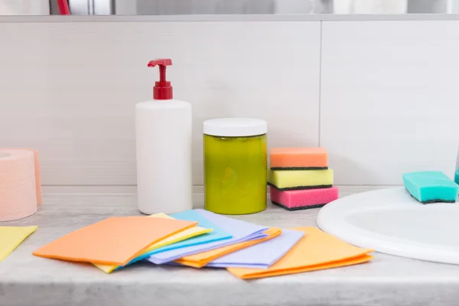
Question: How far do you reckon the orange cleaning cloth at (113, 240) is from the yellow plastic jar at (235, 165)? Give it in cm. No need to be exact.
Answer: About 24 cm.

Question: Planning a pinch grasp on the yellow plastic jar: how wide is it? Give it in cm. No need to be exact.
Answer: About 9 cm.

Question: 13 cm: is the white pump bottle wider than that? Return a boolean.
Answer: False

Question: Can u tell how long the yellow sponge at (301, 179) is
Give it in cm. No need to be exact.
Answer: About 10 cm.

